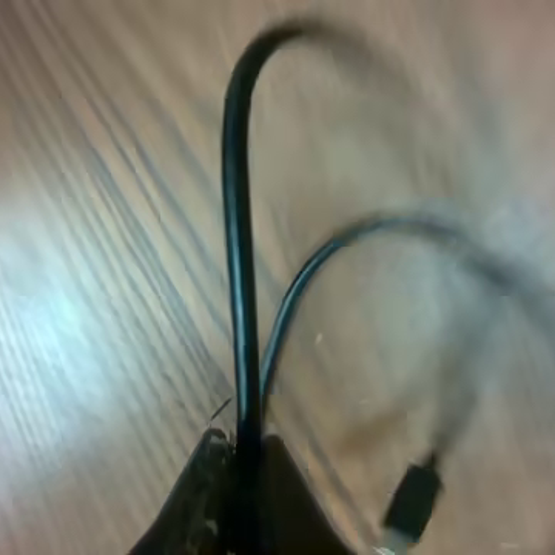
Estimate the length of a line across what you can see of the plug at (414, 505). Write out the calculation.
Physical size ≈ 1.6 cm
Endpoints: (392, 496), (431, 512)
Size in the image = √((431 − 392)² + (512 − 496)²) = 42 px
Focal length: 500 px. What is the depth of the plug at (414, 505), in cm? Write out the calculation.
Distance = focal length × physical size / size in the image = 500 × 1.6 / 42 = 19.0 cm
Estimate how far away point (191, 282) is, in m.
0.203
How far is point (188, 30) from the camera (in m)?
0.194
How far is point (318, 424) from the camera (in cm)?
20.1
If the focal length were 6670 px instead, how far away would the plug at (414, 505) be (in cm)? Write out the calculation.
Distance = focal length × physical size / size in the image = 6670 × 1.6 / 42 = 254.1 cm
